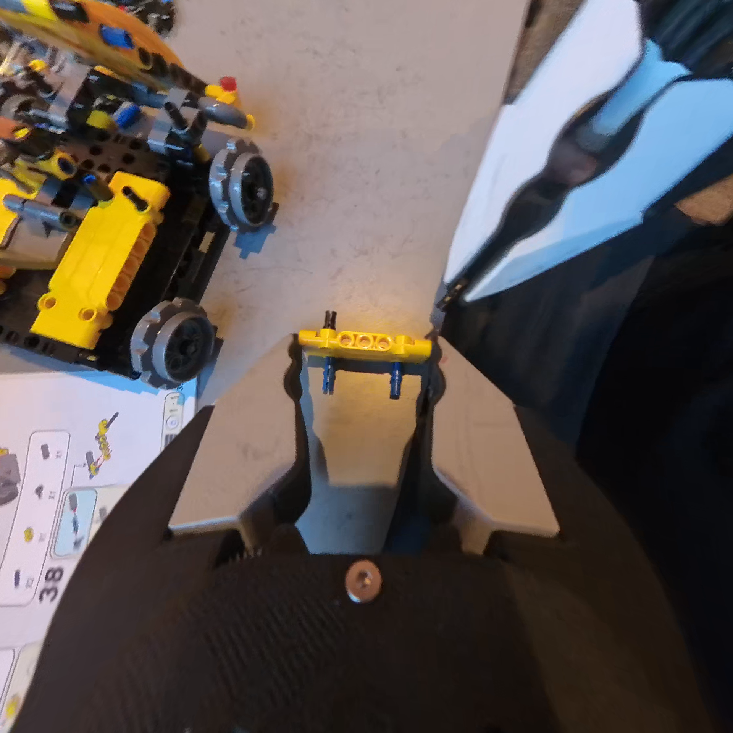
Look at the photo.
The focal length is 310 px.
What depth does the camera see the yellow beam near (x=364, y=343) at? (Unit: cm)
13.4 centimetres

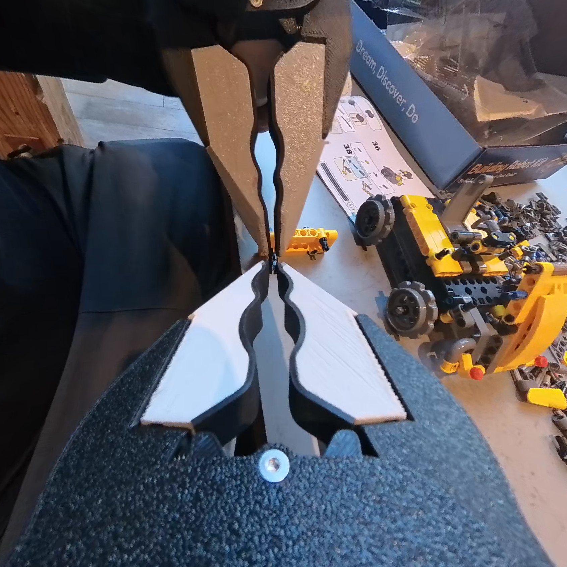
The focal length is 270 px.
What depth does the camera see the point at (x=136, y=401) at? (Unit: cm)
6.5 centimetres

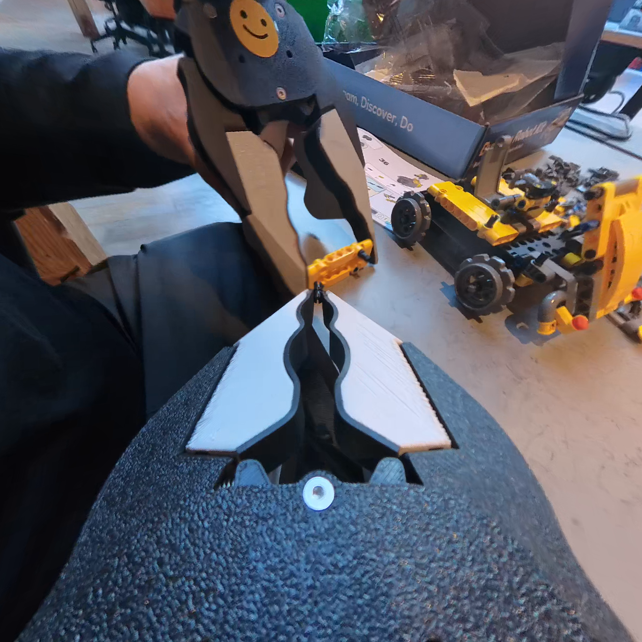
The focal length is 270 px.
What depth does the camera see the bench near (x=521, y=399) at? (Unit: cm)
15.4 centimetres

